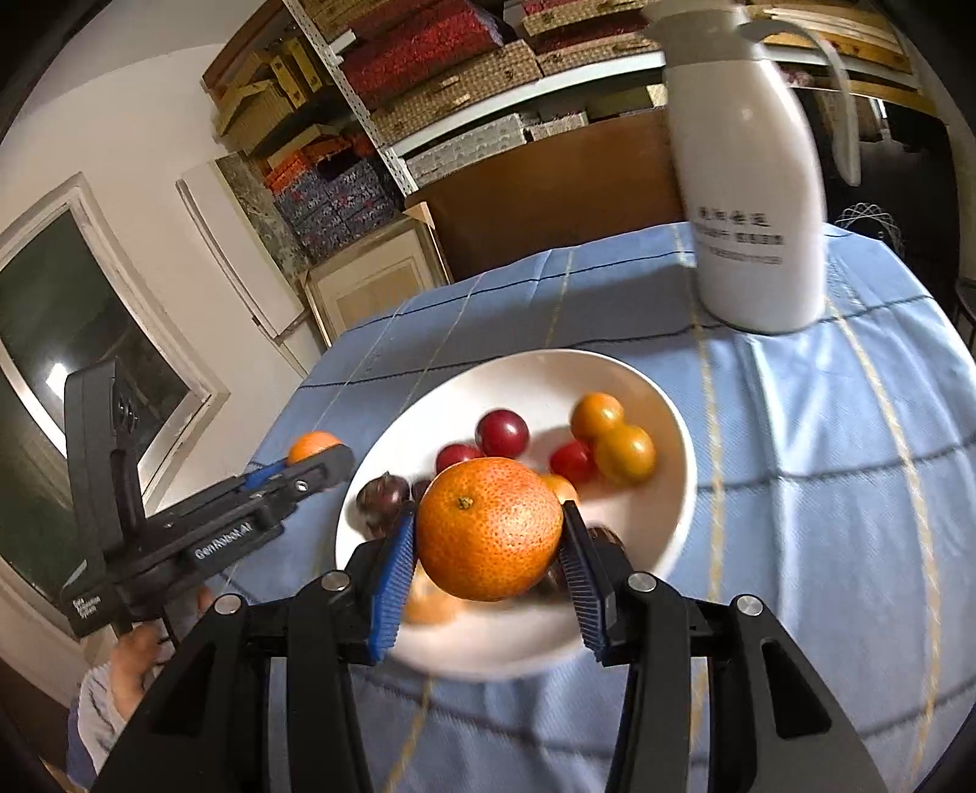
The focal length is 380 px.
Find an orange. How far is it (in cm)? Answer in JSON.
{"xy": [489, 521], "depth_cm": 10.0}
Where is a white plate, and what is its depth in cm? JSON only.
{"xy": [513, 637], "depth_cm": 18.6}
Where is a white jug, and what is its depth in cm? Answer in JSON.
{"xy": [747, 163], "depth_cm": 17.9}
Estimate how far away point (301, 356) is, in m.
1.42
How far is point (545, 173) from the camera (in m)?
0.90
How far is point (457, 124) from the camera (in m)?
0.86
